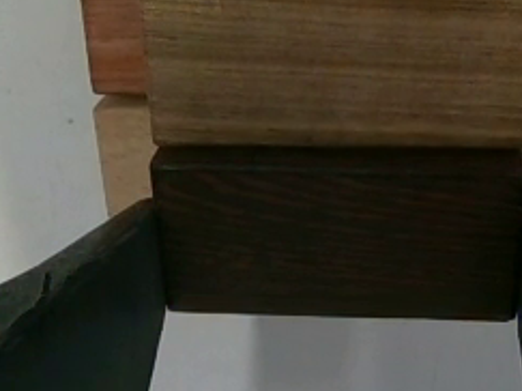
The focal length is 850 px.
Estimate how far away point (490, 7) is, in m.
0.125
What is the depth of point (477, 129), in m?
0.132
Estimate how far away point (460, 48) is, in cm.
12.7
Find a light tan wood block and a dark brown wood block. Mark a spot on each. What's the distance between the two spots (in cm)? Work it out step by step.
Light tan wood block: pixel (276, 44), depth ≈ 12.7 cm
Dark brown wood block: pixel (323, 233), depth ≈ 13.7 cm
Gap in the image plane ≈ 3.0 cm
Depth gap = 13.7 − 12.7 = 1.0 cm
Distance = √(gap in the image plane² + depth gap²) = √(3.0² + 1.0²) = 3.2 cm
